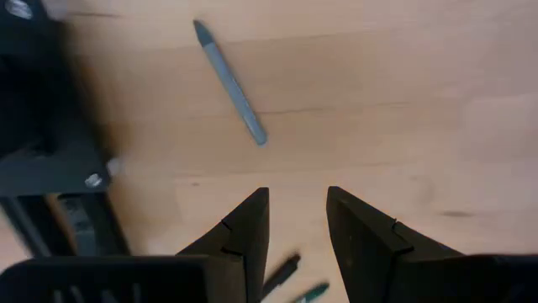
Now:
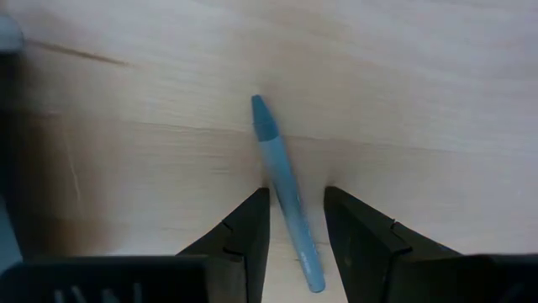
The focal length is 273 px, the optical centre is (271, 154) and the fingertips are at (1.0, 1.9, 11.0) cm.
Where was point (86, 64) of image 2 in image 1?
[101, 20]
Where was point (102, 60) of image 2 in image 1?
[110, 16]
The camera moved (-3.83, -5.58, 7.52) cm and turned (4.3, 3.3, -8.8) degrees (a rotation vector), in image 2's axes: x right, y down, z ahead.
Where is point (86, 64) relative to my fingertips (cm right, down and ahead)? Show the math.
In image 1: (101, 20)
Lens distortion: small
Without the rotation = (101, 20) rotated by (-4.3, -3.3, 8.8) degrees = (107, 15)
Parallax in y = 15 − 64 = -49 px
Pixels from centre = 15 − 154 = -139 px
Depth = (focal length × move down − pixels from centre × move ahead) / parallax = (273 × (-5.58) − (-139) × 7.52) / (-49) = (-1523.34 − (-1045.28)) / (-49) = -478.06 / (-49) = 9.8 cm
Right of the camera = (x − centre x) × depth / focal length = (86 − 271) × 9.8 / 273 = -6.6 cm
Down from the camera = (y − centre y) × depth / focal length = (64 − 154) × 9.8 / 273 = -3.2 cm
From the fingertips = (right, down, depth) − fingertips = (-6.6, -3.2, 9.8) − (1.0, 1.9, 11.0) = (-7.6, -5.1, -1.2) cm
Between the fingers? no
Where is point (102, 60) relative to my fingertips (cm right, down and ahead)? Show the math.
In image 1: (110, 16)
Lens distortion: small
Without the rotation = (110, 16) rotated by (-4.3, -3.3, 8.8) degrees = (117, 13)
Parallax in y = 13 − 60 = -47 px
Pixels from centre = 13 − 154 = -141 px
Depth = (focal length × move down − pixels from centre × move ahead) / parallax = (273 × (-5.58) − (-141) × 7.52) / (-47) = (-1523.34 − (-1060.32)) / (-47) = -463.02 / (-47) = 9.9 cm
Right of the camera = (x − centre x) × depth / focal length = (102 − 271) × 9.9 / 273 = -6.1 cm
Down from the camera = (y − centre y) × depth / focal length = (60 − 154) × 9.9 / 273 = -3.4 cm
From the fingertips = (right, down, depth) − fingertips = (-6.1, -3.4, 9.9) − (1.0, 1.9, 11.0) = (-7.1, -5.3, -1.1) cm
Between the fingers? no
